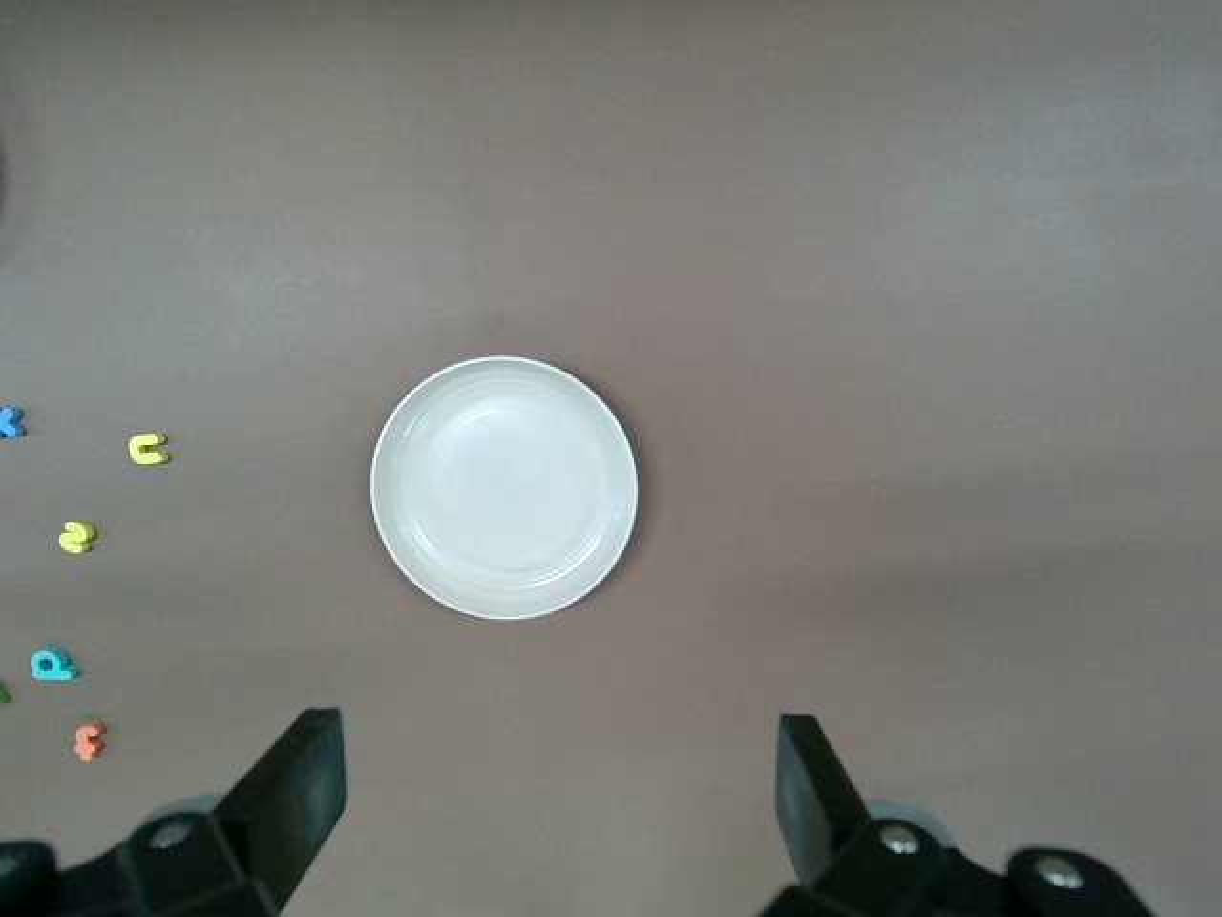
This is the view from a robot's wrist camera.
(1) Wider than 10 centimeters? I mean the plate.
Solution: Yes
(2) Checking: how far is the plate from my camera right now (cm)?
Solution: Roughly 56.7 centimeters from the viewpoint.
